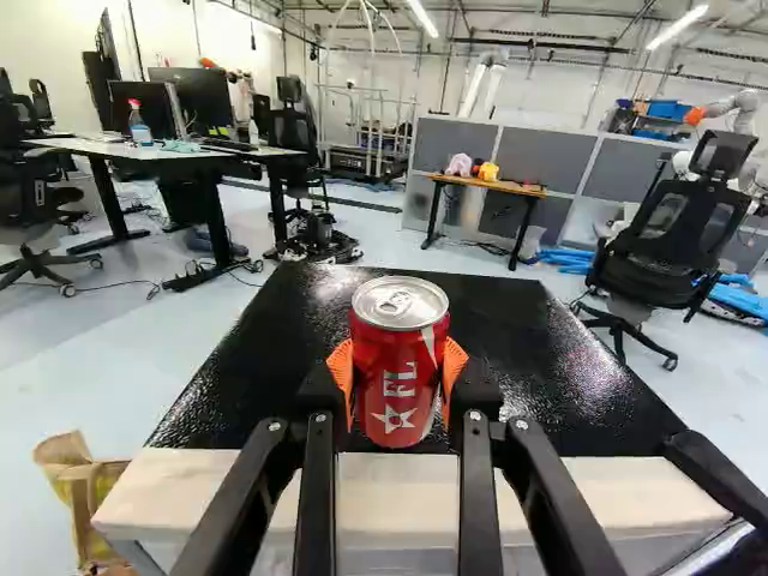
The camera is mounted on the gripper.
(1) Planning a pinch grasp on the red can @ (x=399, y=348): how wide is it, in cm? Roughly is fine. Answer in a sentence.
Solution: A gripper closing on the red can @ (x=399, y=348) needs an opening of about 5 cm.
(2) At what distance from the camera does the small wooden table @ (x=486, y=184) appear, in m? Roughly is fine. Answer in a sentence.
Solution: The camera sees the small wooden table @ (x=486, y=184) at a depth of 2.40 m.
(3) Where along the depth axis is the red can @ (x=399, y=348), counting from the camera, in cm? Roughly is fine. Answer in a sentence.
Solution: The red can @ (x=399, y=348) appears at a camera distance of 15 cm.
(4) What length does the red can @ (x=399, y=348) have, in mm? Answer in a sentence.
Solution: Tip to tip, the red can @ (x=399, y=348) measures about 117 mm.
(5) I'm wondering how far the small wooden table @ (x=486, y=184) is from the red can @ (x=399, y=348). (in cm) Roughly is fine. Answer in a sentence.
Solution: A straight line from the red can @ (x=399, y=348) to the small wooden table @ (x=486, y=184) would be 257 cm long.
